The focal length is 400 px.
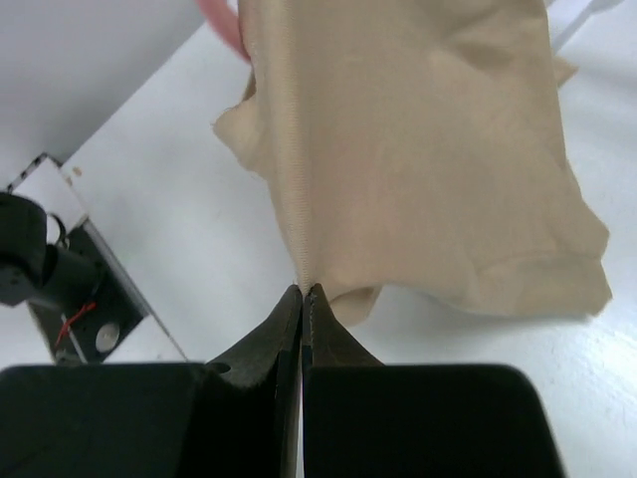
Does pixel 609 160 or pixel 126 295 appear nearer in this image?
pixel 609 160

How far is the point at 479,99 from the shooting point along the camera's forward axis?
1.041 feet

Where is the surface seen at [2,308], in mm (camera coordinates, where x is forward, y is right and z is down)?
(498, -408, 85)

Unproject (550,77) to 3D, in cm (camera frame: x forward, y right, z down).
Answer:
(31.2, 18.5, -13.2)

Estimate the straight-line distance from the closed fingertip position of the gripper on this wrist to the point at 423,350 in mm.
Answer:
176

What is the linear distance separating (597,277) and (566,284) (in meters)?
0.02

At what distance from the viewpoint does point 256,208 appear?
416 mm

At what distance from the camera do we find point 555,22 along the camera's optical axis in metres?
0.35

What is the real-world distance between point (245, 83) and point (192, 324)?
0.33m

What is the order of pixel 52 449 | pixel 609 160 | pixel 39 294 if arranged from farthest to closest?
pixel 39 294
pixel 609 160
pixel 52 449

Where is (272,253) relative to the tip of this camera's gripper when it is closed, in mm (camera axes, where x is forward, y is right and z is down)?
(234, -42, -8)

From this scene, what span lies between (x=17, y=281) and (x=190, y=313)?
15.6 cm

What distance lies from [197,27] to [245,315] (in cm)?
55.9

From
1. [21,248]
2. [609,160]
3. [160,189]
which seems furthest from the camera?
[160,189]

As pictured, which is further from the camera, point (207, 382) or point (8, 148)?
point (8, 148)

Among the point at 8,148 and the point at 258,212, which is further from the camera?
the point at 8,148

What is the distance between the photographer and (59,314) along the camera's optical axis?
45.2cm

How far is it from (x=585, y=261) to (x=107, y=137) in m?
0.62

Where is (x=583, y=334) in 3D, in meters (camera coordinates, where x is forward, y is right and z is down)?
(0.259, 0.175, 0.061)

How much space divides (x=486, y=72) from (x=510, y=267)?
16.4 centimetres

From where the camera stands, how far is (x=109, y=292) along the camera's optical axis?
0.43m

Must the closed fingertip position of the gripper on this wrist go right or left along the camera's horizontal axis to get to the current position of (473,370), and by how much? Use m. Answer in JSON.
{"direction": "right", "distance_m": 0.018}

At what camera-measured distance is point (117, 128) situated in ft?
1.93

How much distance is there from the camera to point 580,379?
0.25 metres

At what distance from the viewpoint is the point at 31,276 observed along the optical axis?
360mm

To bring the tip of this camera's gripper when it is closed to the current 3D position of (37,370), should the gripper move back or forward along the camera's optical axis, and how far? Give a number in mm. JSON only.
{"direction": "back", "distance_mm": 115}

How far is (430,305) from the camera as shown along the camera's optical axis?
0.30 meters
